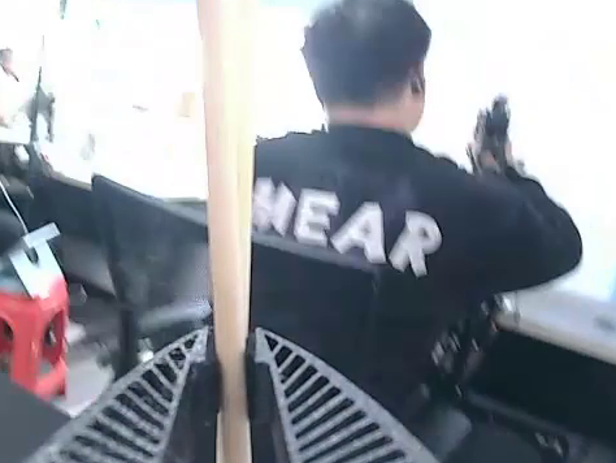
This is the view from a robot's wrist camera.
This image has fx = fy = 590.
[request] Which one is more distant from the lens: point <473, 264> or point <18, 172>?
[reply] Point <18, 172>.
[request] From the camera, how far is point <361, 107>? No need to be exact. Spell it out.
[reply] Seventy-six centimetres.
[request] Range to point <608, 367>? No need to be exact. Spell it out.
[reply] One hundred nineteen centimetres.
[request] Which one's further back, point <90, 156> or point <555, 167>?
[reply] Point <90, 156>.
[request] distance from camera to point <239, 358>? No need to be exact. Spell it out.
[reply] Thirteen centimetres.
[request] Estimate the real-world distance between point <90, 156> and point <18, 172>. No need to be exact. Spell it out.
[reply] Thirty-two centimetres.
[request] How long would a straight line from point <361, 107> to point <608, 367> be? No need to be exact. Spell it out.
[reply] Seventy-nine centimetres.
